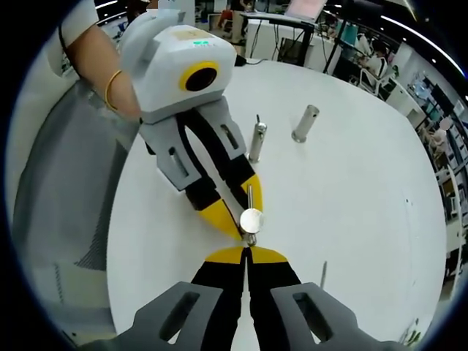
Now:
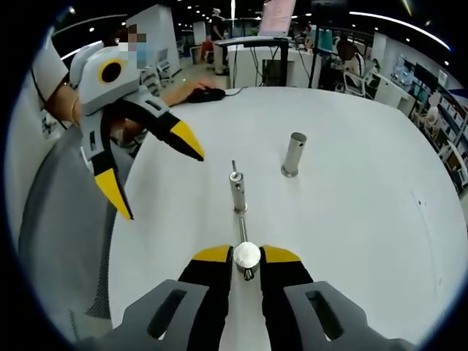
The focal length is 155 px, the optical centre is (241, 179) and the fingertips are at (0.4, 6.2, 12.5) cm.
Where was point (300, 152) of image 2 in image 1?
[312, 122]
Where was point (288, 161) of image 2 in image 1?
[300, 127]
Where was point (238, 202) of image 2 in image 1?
[254, 151]
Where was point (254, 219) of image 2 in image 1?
[264, 171]
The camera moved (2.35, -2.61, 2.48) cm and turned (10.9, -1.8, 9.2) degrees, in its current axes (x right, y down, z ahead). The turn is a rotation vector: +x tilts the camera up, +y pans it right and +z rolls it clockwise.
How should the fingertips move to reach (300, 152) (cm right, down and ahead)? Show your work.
Match in image 1: (312, 122)
Lens distortion: too large to triangulate
Depth ~ 18.0 cm
Right of the camera ~ 7.3 cm
Down from the camera ~ -3.3 cm
From the fingertips = (right, down, depth) - fingertips = (7.3, -3.3, 18.0) - (0.4, 6.2, 12.5) = (6.9, -9.5, 5.5) cm
If I closed now, would that point be between the fingertips? no
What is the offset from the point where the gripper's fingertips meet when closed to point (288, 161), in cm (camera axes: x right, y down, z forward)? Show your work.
Match in image 1: (300, 127)
Lens distortion: too large to triangulate
Depth ~ 20.1 cm
Right of the camera ~ 6.3 cm
Down from the camera ~ -2.4 cm
From the fingertips = (right, down, depth) - fingertips = (6.3, -2.4, 20.1) - (0.4, 6.2, 12.5) = (5.9, -8.6, 7.6) cm
If I closed now, would that point be between the fingertips? no
